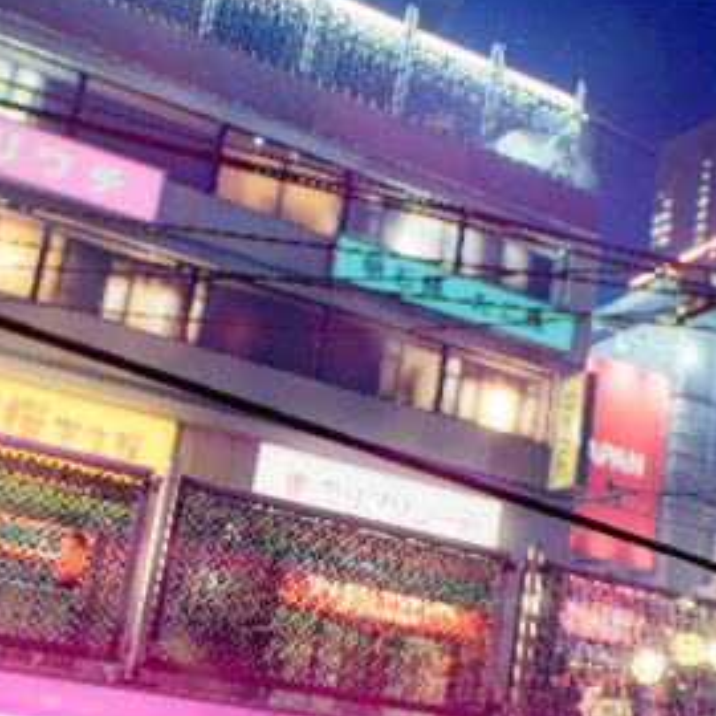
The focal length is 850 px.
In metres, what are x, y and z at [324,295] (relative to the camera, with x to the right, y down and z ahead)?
(-0.74, -1.11, 17.40)

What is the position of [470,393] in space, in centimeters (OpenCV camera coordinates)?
(237, 92, 1898)

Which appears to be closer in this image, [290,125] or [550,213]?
[290,125]

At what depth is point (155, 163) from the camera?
57.0ft

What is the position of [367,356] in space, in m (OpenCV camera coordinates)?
(0.12, 0.10, 18.20)

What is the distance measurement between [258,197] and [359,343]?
11.8 feet

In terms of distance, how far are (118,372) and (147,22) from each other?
6.89 meters

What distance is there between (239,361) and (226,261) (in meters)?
1.97

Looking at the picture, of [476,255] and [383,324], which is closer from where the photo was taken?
[383,324]

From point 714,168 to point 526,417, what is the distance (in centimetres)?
7210

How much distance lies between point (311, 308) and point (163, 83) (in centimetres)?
507

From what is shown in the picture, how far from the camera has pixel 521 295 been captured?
761 inches

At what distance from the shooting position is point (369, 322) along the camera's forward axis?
701 inches

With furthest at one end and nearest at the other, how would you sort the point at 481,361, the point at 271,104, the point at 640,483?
the point at 640,483 > the point at 481,361 > the point at 271,104

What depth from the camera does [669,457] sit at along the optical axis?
22.0 metres

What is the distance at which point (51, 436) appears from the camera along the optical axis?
14.5 m

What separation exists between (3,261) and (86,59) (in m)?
4.09

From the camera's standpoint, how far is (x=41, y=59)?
16.4 meters

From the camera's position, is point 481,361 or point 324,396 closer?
point 324,396

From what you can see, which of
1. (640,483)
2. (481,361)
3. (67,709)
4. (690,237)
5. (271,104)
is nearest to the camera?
(67,709)

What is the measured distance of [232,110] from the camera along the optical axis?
1765 centimetres

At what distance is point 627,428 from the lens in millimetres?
21816

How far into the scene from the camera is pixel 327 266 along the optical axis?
57.7 feet
